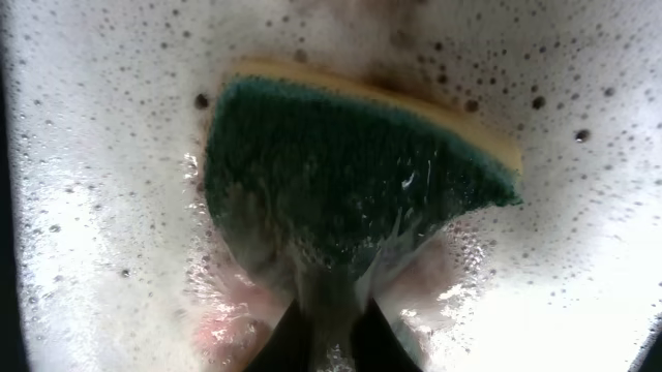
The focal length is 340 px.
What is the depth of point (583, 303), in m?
0.096
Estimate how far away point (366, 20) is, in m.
0.075
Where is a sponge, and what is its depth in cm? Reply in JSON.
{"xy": [345, 165], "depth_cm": 7.6}
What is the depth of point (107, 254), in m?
0.095
